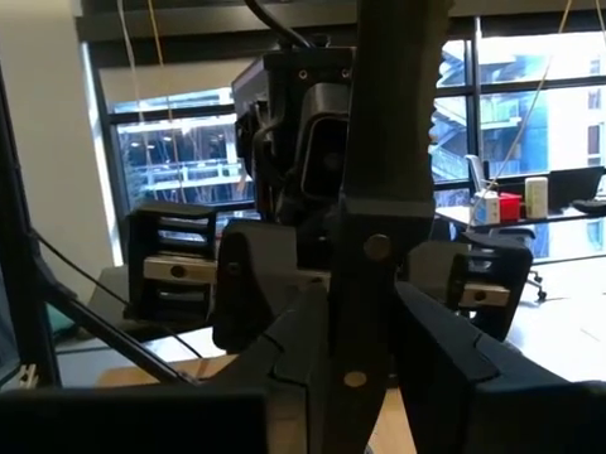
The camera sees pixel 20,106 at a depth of 124.8 inches.
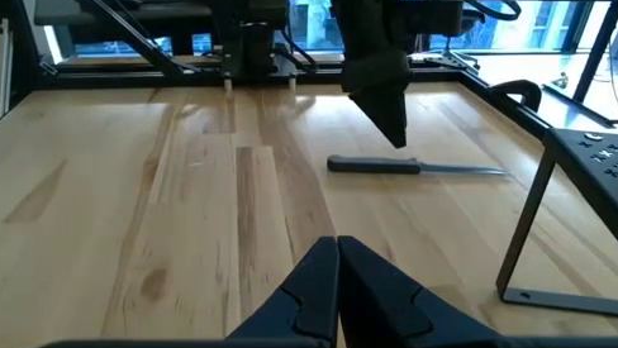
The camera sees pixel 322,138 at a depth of 21.3 inches.
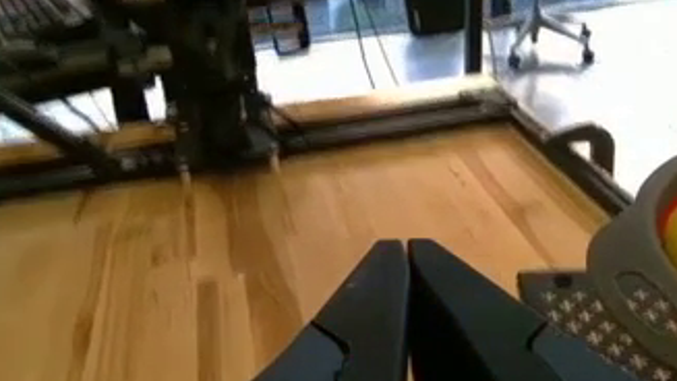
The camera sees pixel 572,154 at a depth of 29.9 inches.
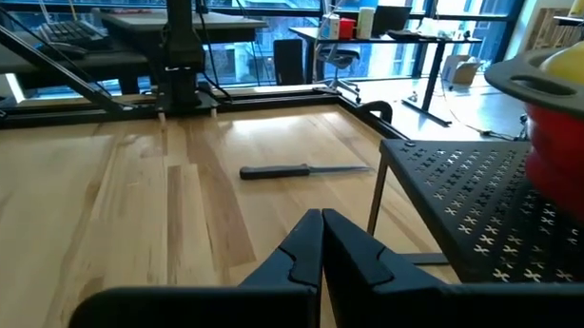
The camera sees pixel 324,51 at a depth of 130.8 inches.
